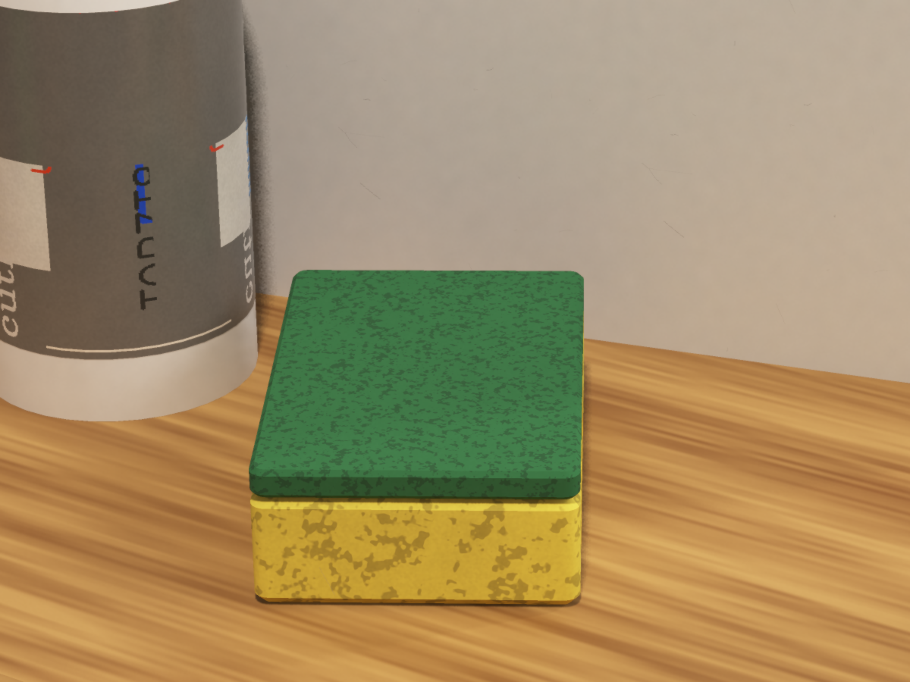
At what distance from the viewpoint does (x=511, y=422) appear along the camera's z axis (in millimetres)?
607

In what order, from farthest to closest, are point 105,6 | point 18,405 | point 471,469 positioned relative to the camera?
1. point 18,405
2. point 105,6
3. point 471,469

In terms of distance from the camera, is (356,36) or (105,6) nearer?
(105,6)

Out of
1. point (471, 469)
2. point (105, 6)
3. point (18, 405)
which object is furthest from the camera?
point (18, 405)

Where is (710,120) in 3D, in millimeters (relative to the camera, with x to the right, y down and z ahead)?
(56, -49, 680)

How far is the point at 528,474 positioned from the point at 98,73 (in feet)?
0.433

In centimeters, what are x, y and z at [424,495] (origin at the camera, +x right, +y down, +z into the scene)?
(-0.6, 3.0, 59.0)

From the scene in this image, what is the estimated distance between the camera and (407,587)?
59.8 cm

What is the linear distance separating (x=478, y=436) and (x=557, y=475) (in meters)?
0.022

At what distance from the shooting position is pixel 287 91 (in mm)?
714

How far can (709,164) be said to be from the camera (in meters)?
0.684

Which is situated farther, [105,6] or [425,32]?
[425,32]

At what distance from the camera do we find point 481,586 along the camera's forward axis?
598mm

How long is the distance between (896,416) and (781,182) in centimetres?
5.7

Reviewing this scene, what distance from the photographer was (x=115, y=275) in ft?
2.174

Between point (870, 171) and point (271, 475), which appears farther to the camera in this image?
point (870, 171)

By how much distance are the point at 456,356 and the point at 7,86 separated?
4.37 inches

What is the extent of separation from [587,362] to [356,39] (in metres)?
0.090

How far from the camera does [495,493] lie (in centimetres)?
58.9

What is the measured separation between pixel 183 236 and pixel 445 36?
7.8 cm

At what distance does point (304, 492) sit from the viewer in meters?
0.591

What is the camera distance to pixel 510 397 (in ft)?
2.025

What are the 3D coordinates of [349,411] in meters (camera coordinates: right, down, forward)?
(-0.021, 0.014, 0.613)
